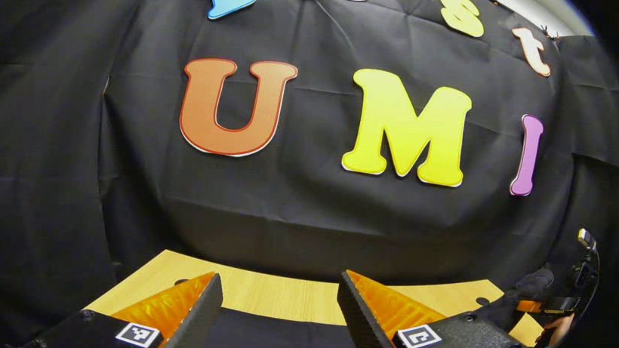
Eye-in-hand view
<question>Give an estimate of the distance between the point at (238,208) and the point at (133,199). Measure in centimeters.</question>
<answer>31.8 cm</answer>
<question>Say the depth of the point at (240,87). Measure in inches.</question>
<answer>21.3 in</answer>
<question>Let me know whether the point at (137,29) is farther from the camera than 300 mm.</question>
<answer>Yes</answer>
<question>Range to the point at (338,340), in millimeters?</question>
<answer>317 mm</answer>
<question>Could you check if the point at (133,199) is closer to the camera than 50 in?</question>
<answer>Yes</answer>
